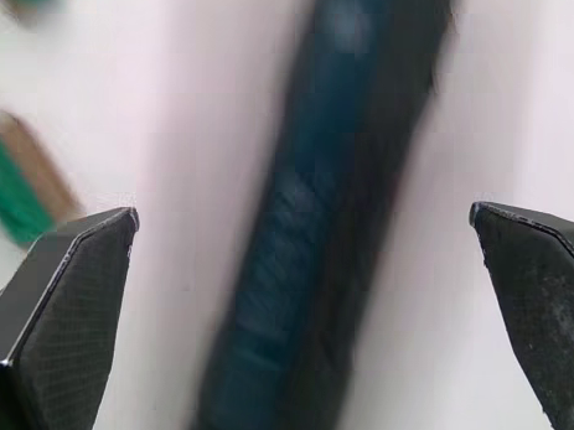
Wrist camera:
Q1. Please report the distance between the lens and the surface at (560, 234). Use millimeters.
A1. approximately 77 millimetres

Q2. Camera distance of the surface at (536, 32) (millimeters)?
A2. approximately 127 millimetres

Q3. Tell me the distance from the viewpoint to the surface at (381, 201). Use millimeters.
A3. approximately 131 millimetres

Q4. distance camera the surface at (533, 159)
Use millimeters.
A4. approximately 128 millimetres

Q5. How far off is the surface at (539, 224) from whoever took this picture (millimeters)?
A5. approximately 82 millimetres

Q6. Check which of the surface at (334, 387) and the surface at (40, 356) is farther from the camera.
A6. the surface at (334, 387)

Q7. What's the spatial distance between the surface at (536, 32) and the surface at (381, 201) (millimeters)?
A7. approximately 61 millimetres

